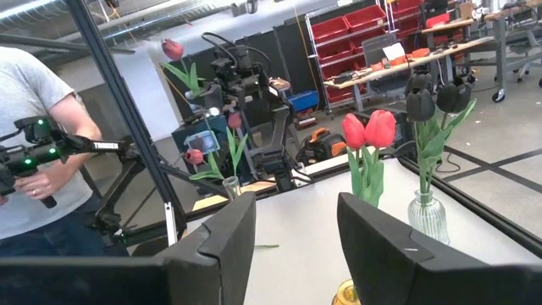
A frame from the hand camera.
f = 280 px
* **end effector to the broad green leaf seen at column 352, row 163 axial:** 23.9 centimetres
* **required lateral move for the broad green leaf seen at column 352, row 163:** right
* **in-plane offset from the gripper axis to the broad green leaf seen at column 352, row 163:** 9.5 centimetres right / 8.3 centimetres down
